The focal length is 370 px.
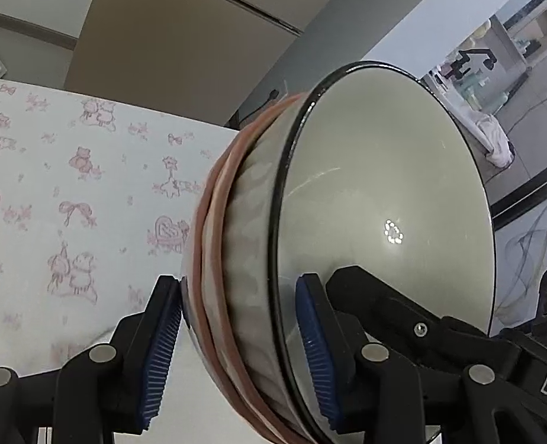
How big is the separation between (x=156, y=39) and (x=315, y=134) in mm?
841

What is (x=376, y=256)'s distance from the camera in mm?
163

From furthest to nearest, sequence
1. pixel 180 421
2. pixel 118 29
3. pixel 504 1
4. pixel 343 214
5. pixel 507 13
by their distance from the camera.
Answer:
1. pixel 507 13
2. pixel 504 1
3. pixel 118 29
4. pixel 180 421
5. pixel 343 214

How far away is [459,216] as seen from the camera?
0.167 meters

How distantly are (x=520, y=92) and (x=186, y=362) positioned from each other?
2.128m

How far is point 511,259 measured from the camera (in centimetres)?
162.3

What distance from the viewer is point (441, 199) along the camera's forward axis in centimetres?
16.5

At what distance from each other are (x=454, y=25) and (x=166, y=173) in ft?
3.358

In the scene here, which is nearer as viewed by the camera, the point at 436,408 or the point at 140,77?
the point at 436,408

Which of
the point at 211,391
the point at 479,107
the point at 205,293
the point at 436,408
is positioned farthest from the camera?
the point at 479,107

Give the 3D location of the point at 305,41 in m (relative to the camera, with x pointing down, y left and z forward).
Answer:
(-0.697, -0.136, 1.291)

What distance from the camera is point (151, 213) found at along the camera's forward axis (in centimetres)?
33.7

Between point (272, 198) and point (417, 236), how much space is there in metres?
0.107

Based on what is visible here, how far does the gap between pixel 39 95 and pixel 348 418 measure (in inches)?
15.43

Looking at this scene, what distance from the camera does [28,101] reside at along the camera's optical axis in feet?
0.966

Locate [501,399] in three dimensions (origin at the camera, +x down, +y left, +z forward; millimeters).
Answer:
(40, -50, 61)

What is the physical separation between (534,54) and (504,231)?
98.2 cm

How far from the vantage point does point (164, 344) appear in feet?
0.293

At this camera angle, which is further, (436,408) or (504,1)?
(504,1)

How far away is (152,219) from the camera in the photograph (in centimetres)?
33.5

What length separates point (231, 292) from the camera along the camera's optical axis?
0.301ft

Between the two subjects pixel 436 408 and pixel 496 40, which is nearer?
pixel 436 408

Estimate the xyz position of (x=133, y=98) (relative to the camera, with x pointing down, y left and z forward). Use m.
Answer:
(-0.354, 0.403, 0.952)
